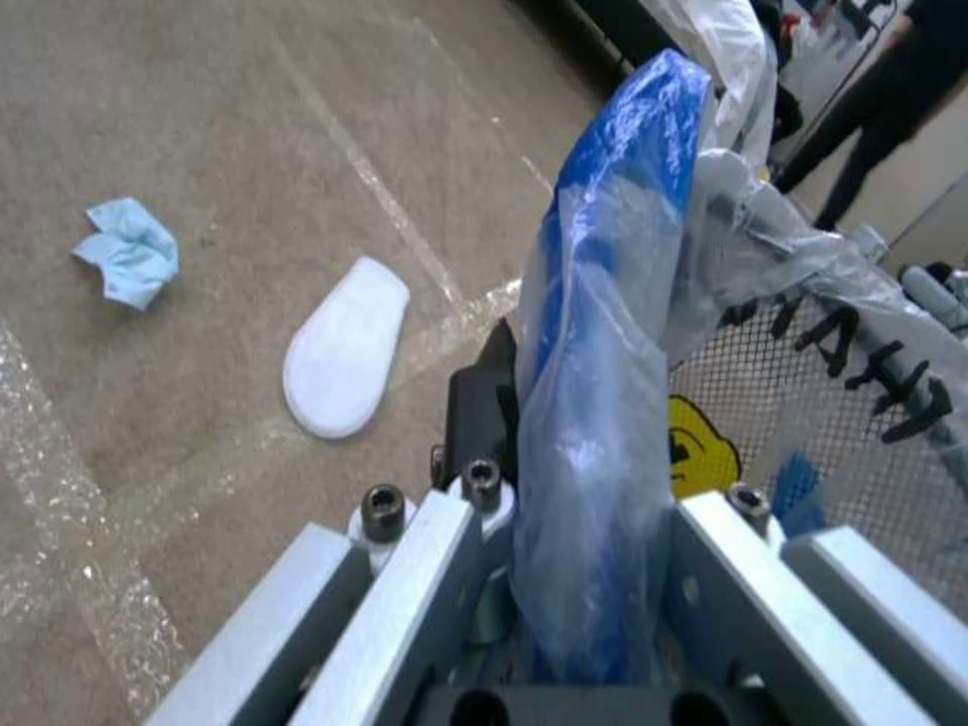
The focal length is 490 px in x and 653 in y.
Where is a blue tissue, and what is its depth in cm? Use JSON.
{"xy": [127, 251], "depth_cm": 48.3}
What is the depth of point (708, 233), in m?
0.17
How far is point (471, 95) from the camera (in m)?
1.32
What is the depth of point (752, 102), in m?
1.93
